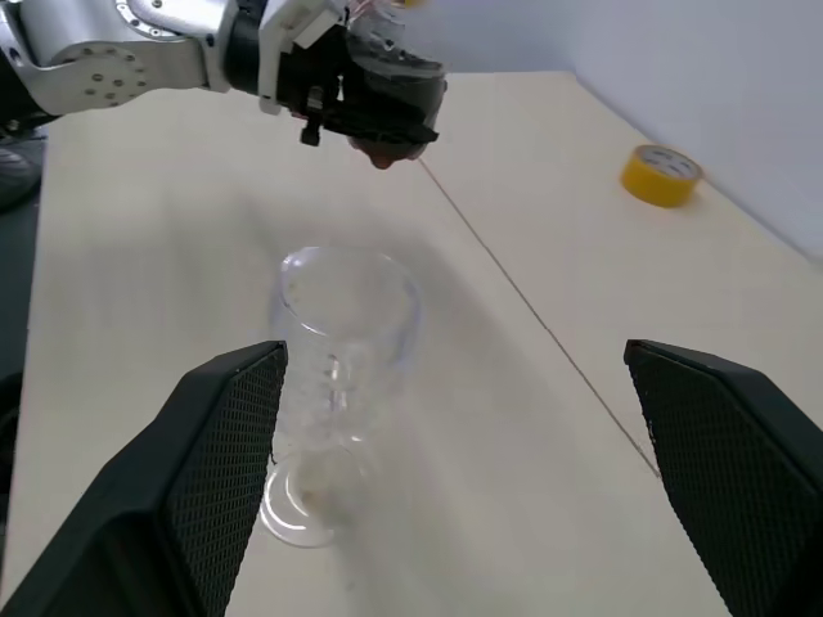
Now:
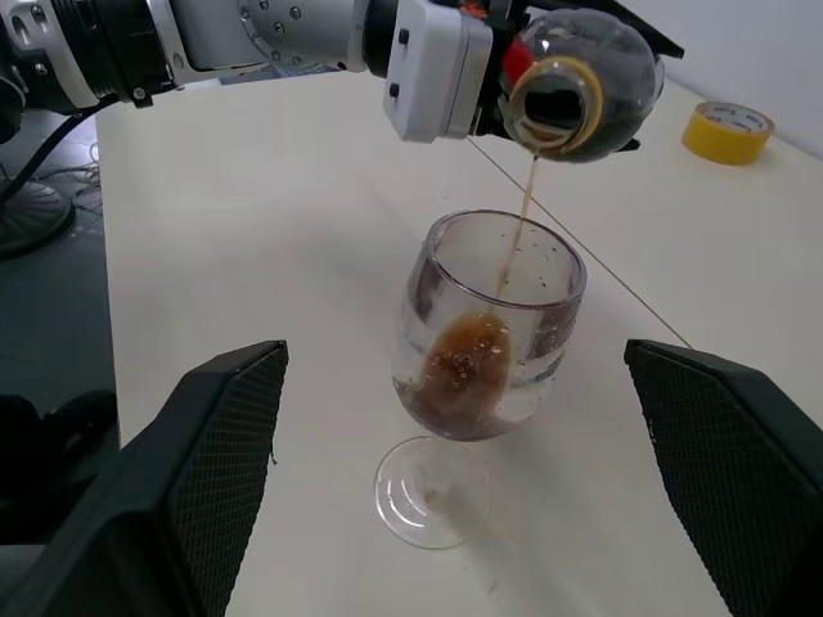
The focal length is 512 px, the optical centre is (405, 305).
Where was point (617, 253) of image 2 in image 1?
[535, 282]
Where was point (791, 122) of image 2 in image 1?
[723, 172]
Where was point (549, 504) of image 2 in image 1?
[418, 513]
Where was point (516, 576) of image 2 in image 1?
[373, 576]
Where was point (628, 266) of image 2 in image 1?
[542, 296]
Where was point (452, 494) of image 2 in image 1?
[329, 496]
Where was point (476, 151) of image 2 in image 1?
[421, 169]
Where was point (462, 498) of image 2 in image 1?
[338, 501]
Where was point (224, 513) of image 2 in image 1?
on the gripper
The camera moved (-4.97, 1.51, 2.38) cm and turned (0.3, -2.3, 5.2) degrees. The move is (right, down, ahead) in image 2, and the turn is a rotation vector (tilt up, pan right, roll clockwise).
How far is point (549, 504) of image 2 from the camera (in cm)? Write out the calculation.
In image 1: (418, 513)
Lens distortion: small
Corrected for the turn = (418, 513) rotated by (-0.3, 2.3, -5.2) degrees = (458, 514)
Shift in x = 458 - 549 = -91 px
Pixels from centre = 458 - 405 = 53 px
Depth = (focal length × move right - pixels from centre × move ahead) / shift = (512 × (-4.97) - 53 × 2.38) / (-91) = (-2544.64 - 126.14) / (-91) = -2670.78 / (-91) = 29.3 cm
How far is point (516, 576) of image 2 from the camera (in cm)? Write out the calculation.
In image 1: (373, 576)
Lens distortion: small
Corrected for the turn = (373, 576) rotated by (-0.3, 2.3, -5.2) degrees = (418, 580)
Shift in x = 418 - 516 = -98 px
Pixels from centre = 418 - 405 = 13 px
Depth = (focal length × move right - pixels from centre × move ahead) / shift = (512 × (-4.97) - 13 × 2.38) / (-98) = (-2544.64 - 30.94) / (-98) = -2575.58 / (-98) = 26.3 cm
